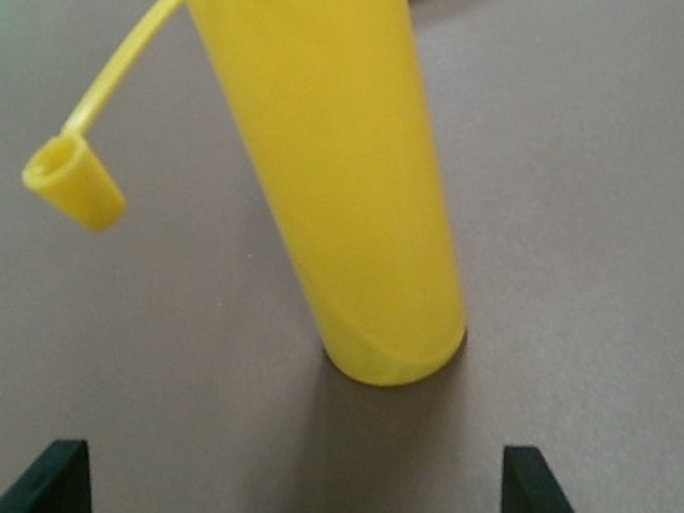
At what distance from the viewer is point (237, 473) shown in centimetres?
20.9

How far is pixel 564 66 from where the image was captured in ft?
1.03

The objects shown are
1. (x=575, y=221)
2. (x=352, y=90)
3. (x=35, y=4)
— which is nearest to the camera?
(x=352, y=90)

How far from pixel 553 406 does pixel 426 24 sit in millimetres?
243

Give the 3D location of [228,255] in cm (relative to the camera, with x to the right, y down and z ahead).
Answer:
(-4.5, -0.1, 28.1)

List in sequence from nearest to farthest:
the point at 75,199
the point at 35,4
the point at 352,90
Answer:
the point at 75,199, the point at 352,90, the point at 35,4

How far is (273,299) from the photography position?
0.26 metres

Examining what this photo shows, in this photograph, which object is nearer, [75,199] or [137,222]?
[75,199]

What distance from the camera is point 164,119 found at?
37.1 cm

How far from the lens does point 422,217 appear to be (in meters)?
0.18

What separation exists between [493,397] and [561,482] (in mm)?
31

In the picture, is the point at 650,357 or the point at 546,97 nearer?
the point at 650,357

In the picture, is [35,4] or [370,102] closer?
[370,102]

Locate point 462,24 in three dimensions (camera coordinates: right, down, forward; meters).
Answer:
(0.064, -0.123, 0.365)

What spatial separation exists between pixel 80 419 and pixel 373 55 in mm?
165

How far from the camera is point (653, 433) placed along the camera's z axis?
188 millimetres

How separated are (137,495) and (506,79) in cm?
23.1

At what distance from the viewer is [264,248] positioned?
0.913 feet

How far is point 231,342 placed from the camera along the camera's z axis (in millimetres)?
247

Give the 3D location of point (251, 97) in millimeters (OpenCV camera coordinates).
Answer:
(-19, -34, 150)

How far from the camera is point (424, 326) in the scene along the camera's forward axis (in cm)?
20.4

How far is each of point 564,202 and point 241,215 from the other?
0.429 ft

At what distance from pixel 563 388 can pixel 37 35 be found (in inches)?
18.19
